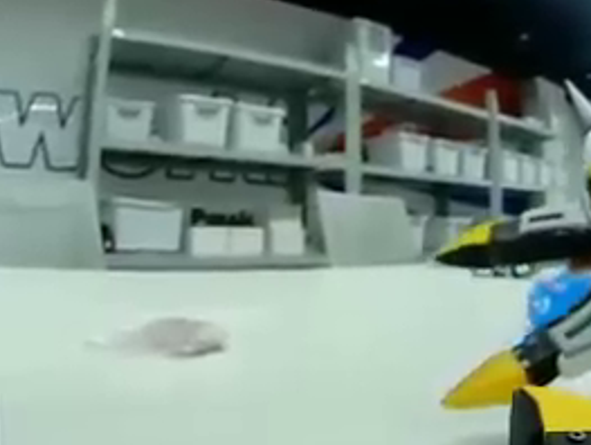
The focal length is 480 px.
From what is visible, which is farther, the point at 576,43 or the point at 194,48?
the point at 576,43

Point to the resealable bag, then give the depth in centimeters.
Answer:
(169, 338), 43.8 centimeters

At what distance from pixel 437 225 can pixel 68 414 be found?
3.804 meters

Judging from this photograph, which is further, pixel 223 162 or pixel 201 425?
pixel 223 162

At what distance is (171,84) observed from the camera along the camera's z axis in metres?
2.998

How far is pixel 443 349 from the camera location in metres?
0.477

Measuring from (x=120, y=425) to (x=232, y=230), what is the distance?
2.668 meters

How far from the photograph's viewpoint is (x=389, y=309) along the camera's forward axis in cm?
74.1

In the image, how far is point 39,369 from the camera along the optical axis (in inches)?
12.93

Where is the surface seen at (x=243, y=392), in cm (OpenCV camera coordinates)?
(-3.7, 12.8, 34.1)

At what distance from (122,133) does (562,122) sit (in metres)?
4.961

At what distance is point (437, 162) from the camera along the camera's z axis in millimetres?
3680

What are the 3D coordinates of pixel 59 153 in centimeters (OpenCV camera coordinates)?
(-144.8, -41.0, 265.8)

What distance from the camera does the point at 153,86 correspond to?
2926 mm

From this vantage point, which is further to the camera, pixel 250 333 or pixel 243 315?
pixel 243 315

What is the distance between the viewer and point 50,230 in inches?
51.88

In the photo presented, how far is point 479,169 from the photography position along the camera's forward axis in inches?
156.42

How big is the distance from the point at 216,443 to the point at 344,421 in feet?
0.283
